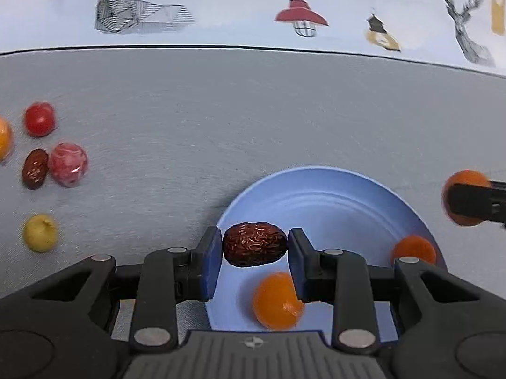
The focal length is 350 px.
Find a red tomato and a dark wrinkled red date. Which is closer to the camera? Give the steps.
Red tomato: pixel (39, 116), depth ≈ 25.2 cm
Dark wrinkled red date: pixel (249, 245), depth ≈ 13.9 cm
Compare the depths: 13.9 < 25.2
Closer to the camera: dark wrinkled red date
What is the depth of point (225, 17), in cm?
42.9
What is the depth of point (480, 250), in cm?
29.6
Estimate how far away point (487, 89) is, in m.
0.52
